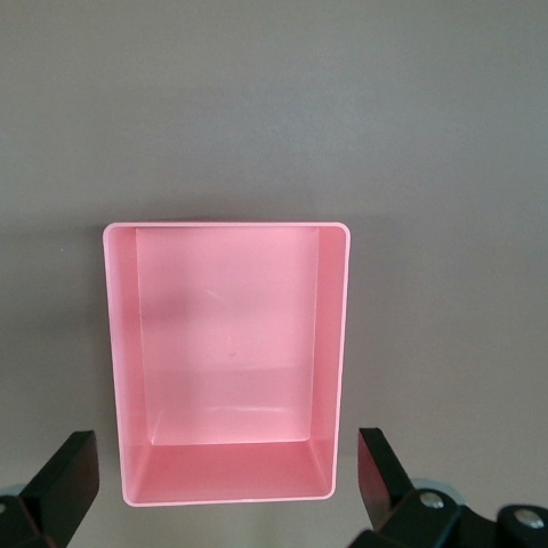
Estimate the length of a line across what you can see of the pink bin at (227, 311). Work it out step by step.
Actual size ≈ 32.6 cm
Edge pixels: (226, 223), (226, 501)
Size in pixels = 501 - 223 = 278 px
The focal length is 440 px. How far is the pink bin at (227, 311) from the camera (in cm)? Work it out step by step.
Distance from the camera = focal length × actual size / size in pixels = 440 × 32.6 / 278 = 51.6 cm
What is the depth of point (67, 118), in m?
0.486
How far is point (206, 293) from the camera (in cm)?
54.6
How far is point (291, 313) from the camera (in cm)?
55.9
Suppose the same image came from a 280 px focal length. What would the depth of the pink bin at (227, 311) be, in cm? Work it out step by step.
Distance from the camera = focal length × actual size / size in pixels = 280 × 32.6 / 278 = 32.8 cm
